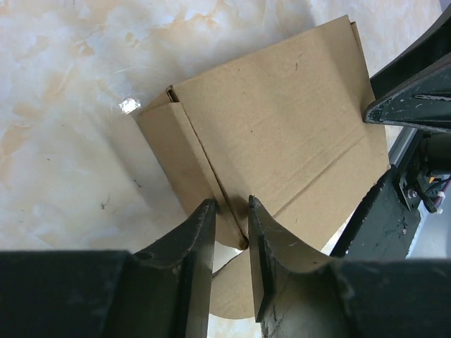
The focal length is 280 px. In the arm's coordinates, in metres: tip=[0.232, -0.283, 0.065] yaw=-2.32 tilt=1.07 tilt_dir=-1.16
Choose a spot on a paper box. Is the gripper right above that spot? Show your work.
Paper box: at (266, 126)
Spot straight below the gripper: (230, 204)
Offset right in the picture: about 0.022 m
Offset up in the picture: about 0.045 m
Picture right, in the arm's axes = (cos(yaw), sin(yaw)) = (cos(-2.32), sin(-2.32)) = (-0.681, -0.732)
Picture up, in the arm's axes = (-sin(yaw), cos(yaw)) = (0.732, -0.681)
Move = offset right * picture right + offset up * picture up = 0.022 * (-0.681, -0.732) + 0.045 * (0.732, -0.681) = (0.018, -0.047) m
Target = tip + move = (0.232, -0.283) + (0.018, -0.047) = (0.250, -0.330) m
Distance to move = sqrt(0.018^2 + (-0.047)^2) = 0.050 m
Lined up (within 0.02 m)? 0.050 >= 0.02, so no
